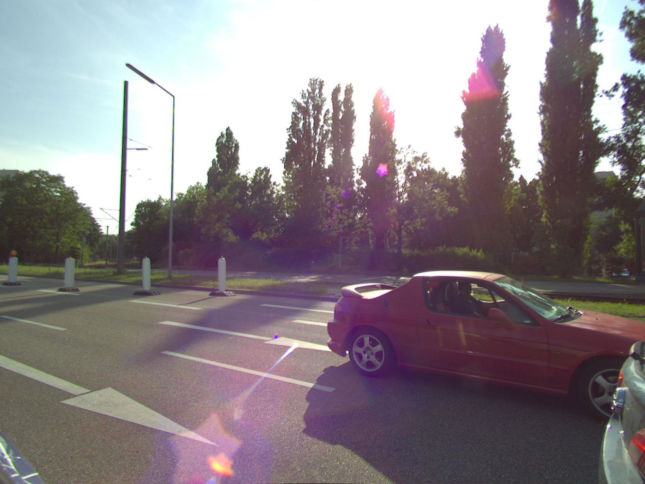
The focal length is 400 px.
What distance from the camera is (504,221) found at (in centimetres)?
4386

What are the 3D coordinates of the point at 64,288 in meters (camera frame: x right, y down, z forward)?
(-11.32, 1.96, 17.48)

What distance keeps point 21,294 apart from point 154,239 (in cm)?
4734

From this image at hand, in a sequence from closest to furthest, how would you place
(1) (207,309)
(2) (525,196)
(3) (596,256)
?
(1) (207,309), (3) (596,256), (2) (525,196)

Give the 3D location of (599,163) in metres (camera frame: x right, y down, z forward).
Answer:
(26.23, -7.22, 38.54)

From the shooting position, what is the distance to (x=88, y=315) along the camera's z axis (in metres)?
9.56

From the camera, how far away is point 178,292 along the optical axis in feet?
49.8

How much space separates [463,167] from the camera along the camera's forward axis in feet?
148

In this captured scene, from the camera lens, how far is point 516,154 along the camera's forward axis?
1793 inches

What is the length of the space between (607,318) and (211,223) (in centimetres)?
4417

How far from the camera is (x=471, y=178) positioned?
4334 cm

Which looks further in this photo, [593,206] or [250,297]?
[593,206]

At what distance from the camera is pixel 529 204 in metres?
62.8

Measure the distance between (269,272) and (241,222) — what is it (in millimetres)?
9034

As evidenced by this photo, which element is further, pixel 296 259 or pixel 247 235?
pixel 247 235

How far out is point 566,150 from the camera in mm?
37029

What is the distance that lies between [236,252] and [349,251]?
13.0 metres

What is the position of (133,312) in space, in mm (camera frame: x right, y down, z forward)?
(-4721, 1721, 9979)

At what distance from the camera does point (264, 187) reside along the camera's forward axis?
46.9 meters

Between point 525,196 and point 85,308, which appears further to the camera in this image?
point 525,196

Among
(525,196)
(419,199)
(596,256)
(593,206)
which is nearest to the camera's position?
(419,199)

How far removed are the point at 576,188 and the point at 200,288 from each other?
116 feet

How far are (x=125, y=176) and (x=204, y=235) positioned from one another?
27.7 meters
